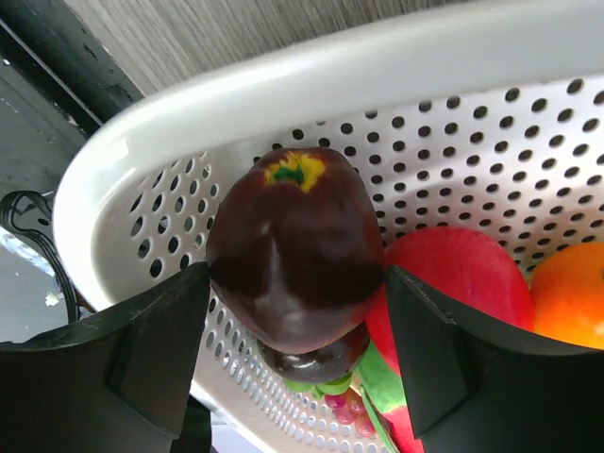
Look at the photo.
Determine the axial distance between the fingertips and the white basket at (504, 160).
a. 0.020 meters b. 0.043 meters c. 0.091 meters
b
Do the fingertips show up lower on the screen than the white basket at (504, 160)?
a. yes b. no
a
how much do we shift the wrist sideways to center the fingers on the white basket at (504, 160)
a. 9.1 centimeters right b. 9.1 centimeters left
a
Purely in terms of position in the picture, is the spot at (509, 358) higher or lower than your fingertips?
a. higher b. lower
b
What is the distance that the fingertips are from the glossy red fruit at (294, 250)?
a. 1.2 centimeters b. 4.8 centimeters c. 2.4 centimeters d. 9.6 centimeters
c
